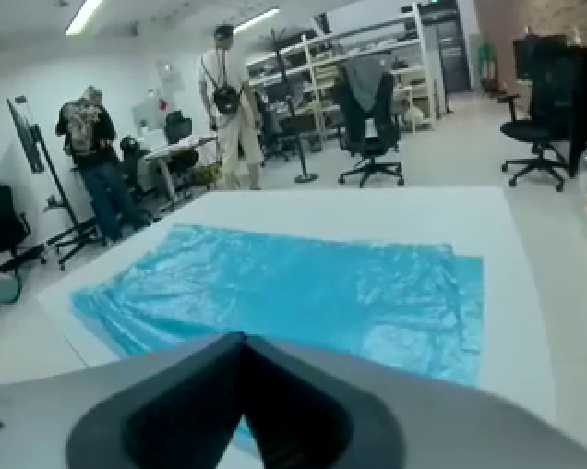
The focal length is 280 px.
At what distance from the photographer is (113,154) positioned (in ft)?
7.370

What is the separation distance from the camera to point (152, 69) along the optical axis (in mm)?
3559

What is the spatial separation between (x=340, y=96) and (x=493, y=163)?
1.635 m

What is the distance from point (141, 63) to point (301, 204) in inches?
175.37

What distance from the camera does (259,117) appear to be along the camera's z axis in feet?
9.148

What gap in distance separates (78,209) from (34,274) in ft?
3.652

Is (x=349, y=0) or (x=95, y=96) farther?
(x=349, y=0)

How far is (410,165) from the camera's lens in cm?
288.3

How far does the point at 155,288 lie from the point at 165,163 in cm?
318.9

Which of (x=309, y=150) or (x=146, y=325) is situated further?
(x=309, y=150)

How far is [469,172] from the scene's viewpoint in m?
2.373

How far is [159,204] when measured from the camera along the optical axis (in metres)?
3.458

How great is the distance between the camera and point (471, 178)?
2256 mm

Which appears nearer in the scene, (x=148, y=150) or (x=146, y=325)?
(x=146, y=325)

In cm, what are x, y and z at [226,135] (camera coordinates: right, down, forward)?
(-67.8, -101.8, 267.5)

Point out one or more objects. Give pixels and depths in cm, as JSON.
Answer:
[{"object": "bag", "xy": [309, 294], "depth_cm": 36.0}]

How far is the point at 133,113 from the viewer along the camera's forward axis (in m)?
3.383

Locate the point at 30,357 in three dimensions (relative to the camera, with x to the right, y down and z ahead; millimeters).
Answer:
(-1589, 850, 1222)
